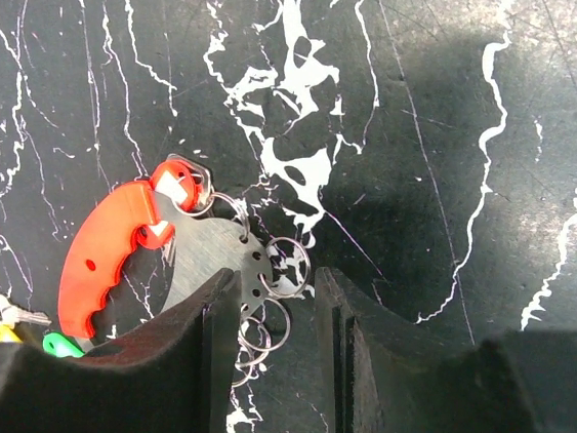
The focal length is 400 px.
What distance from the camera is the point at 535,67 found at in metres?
0.114

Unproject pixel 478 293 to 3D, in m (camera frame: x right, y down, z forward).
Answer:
(0.066, 0.027, 0.139)

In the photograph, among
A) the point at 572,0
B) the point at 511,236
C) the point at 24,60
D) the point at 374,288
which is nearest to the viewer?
the point at 572,0

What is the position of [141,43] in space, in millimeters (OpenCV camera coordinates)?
(-58, -68, 158)

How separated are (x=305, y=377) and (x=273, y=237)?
6.7 cm

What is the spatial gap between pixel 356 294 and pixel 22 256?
8.28 inches

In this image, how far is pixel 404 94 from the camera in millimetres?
129

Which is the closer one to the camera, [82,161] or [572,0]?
[572,0]

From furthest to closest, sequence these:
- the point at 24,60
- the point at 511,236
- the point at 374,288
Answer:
1. the point at 24,60
2. the point at 374,288
3. the point at 511,236

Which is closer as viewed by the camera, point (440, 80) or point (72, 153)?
point (440, 80)

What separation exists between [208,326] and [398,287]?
8.0cm

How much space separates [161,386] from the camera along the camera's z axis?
60 millimetres

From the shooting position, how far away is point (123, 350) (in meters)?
0.072

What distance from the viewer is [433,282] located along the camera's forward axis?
0.144 metres

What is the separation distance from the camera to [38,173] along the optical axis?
0.667 ft

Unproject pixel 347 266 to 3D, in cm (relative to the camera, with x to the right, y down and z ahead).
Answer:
(2.3, 1.9, 15.5)

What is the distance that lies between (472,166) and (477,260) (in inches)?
1.26

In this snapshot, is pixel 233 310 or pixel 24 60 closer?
pixel 233 310

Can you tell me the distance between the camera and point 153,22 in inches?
6.02

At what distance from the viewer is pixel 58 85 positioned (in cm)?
18.0

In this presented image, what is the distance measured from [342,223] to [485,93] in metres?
0.062

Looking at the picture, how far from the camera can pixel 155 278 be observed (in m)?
0.195
